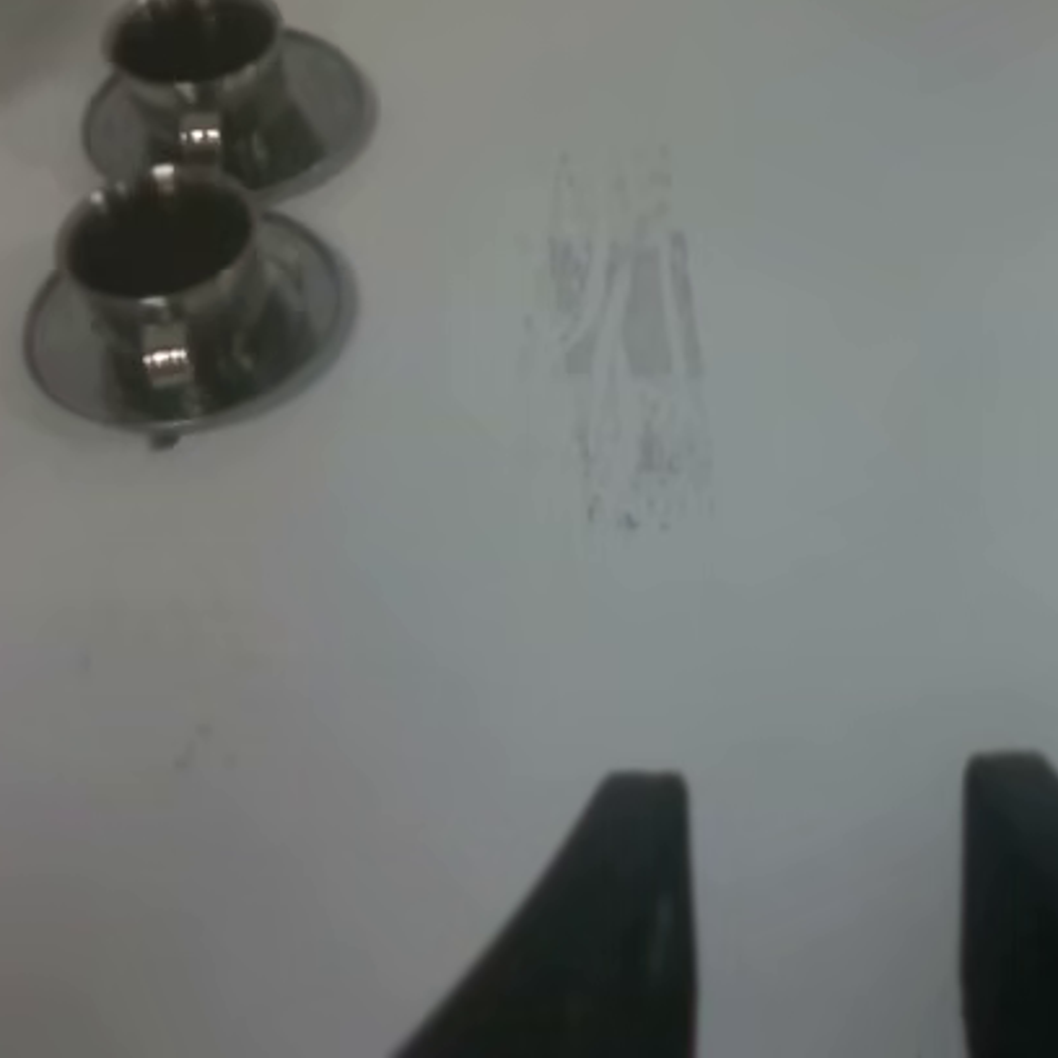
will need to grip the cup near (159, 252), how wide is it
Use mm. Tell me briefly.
The width across the cup near (159, 252) works out to 49 mm.

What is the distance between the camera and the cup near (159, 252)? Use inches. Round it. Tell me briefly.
Measured from the camera, the cup near (159, 252) is 18 in away.

